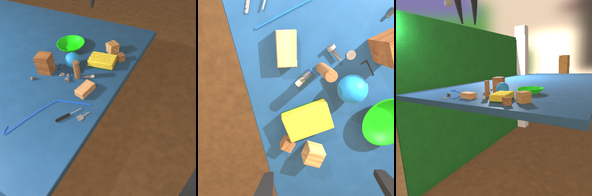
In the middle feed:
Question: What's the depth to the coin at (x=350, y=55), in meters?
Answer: It's about 0.437 meters away.

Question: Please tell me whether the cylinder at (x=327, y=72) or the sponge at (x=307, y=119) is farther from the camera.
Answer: Probably the sponge.

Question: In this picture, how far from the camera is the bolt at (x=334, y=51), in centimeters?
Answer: The bolt at (x=334, y=51) sits about 41.7 centimeters away.

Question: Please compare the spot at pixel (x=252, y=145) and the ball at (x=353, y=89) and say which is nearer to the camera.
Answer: It looks like the ball at (x=353, y=89) is nearer.

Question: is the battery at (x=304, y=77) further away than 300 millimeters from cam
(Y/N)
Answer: Y

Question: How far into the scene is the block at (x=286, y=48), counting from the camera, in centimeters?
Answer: I'd say 38.7 centimeters.

